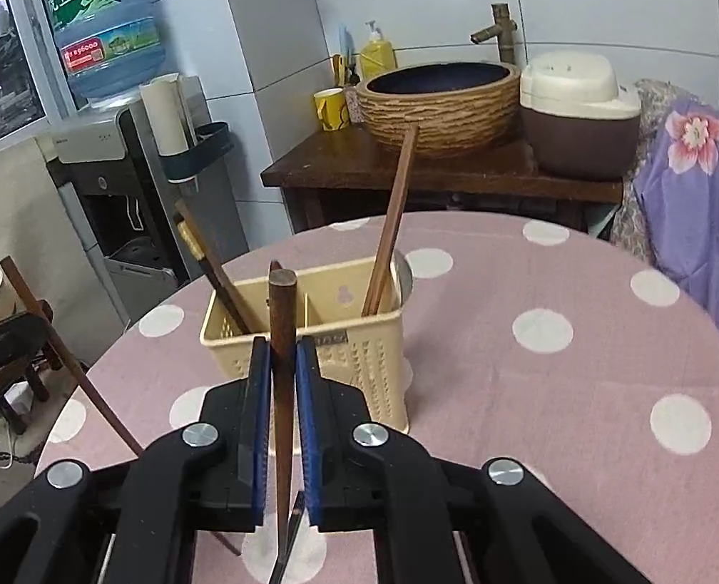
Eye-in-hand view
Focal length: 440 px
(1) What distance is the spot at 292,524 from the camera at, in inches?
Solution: Its depth is about 12.7 inches.
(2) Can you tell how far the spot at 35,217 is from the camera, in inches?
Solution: Looks like 35.6 inches.
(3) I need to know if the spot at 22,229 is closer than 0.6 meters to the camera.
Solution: no
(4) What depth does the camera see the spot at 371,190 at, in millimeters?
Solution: Depth: 1112 millimeters.
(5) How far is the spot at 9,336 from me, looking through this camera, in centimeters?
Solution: About 14.7 centimeters.
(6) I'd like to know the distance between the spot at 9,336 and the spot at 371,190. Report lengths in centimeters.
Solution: Roughly 102.3 centimeters.
